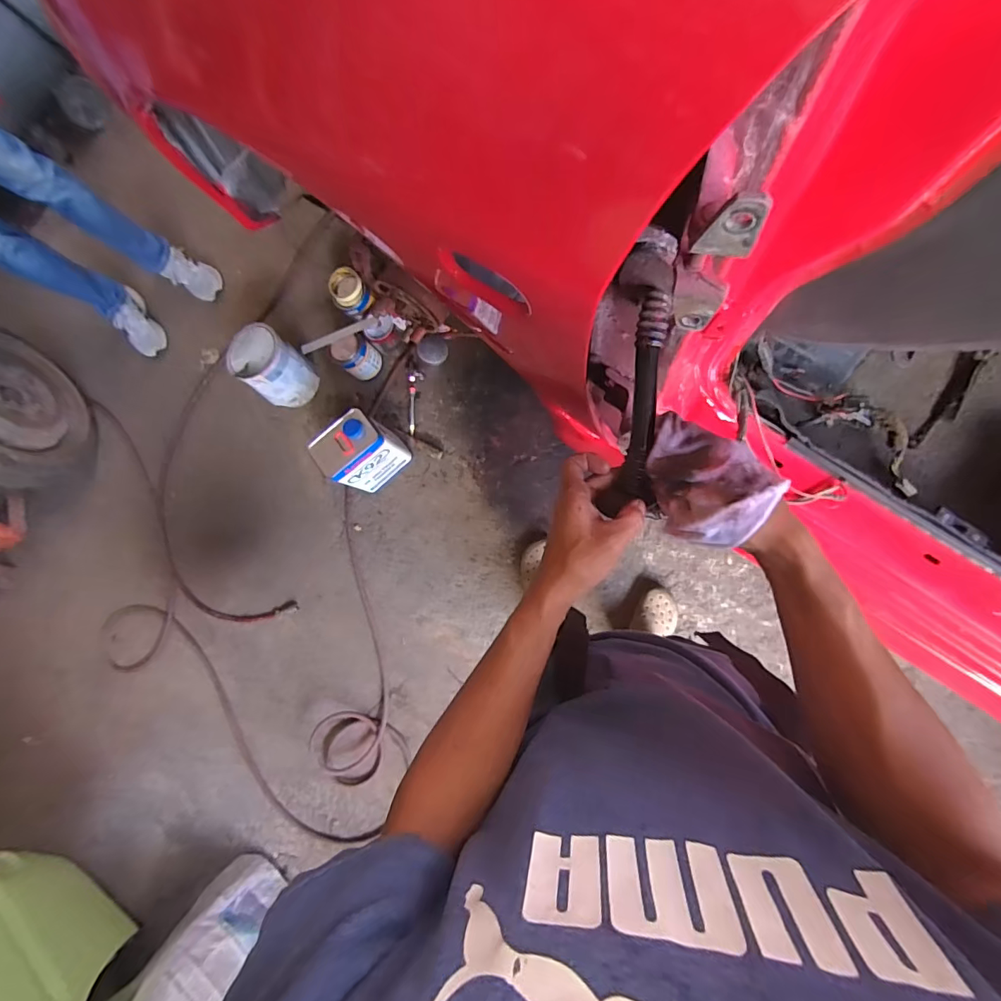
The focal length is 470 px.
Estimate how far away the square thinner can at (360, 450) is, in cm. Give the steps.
Opposite edges: (331, 424), (386, 485)
True span ≈ 22.0 cm
Span in the image = √((386 - 331)² + (485 - 424)²) = 82 px
Depth = focal length · true span / span in the image = 470 · 22.0 / 82 = 126.1 cm
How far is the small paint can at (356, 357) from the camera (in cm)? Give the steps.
Opposite edges: (336, 341), (377, 376)
True span ≈ 15.9 cm
Span in the image = √((377 - 336)² + (376 - 341)²) = 54 px
Depth = focal length · true span / span in the image = 470 · 15.9 / 54 = 138.4 cm
